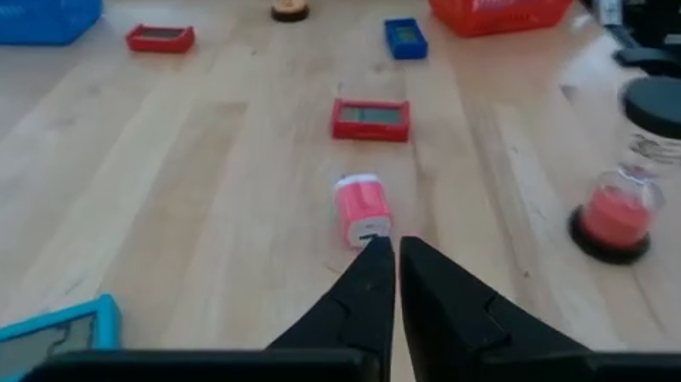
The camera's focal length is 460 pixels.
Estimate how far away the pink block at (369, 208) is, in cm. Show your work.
Physical size: about 3.1 cm
Edges: (337, 215), (389, 205)
Size in the image = sqrt((389 - 337)^2 + (215 - 205)^2) = 53 px
Depth = focal length * physical size / size in the image = 460 * 3.1 / 53 = 26.9 cm
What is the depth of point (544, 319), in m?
0.242
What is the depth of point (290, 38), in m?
0.499
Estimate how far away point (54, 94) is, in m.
0.417
